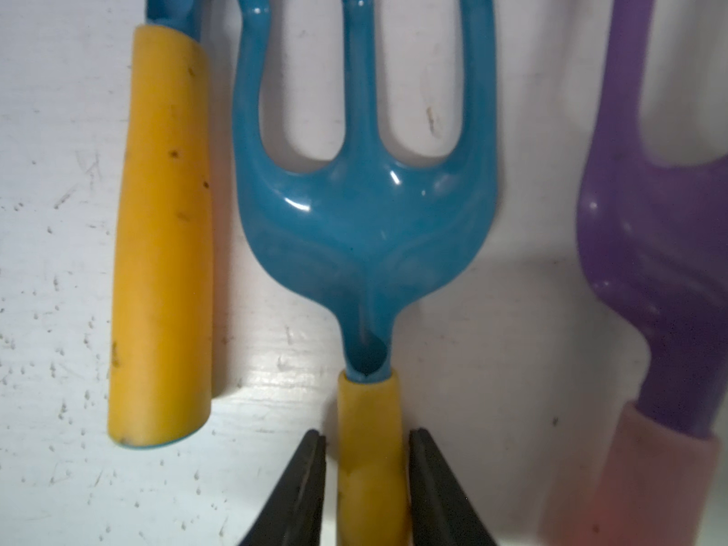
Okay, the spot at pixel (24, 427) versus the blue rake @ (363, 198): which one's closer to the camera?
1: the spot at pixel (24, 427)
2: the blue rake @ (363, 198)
2: the blue rake @ (363, 198)
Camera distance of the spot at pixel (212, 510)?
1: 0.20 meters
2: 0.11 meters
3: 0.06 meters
2: 0.11 meters
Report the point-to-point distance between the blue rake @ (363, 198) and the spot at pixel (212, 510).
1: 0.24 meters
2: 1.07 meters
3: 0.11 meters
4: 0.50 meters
3: 0.11 meters
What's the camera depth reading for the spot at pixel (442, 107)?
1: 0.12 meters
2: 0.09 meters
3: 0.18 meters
2: 0.09 meters
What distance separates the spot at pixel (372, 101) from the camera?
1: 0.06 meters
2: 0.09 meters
2: 0.09 meters
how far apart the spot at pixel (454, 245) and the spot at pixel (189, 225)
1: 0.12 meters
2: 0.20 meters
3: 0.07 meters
3: 0.07 meters
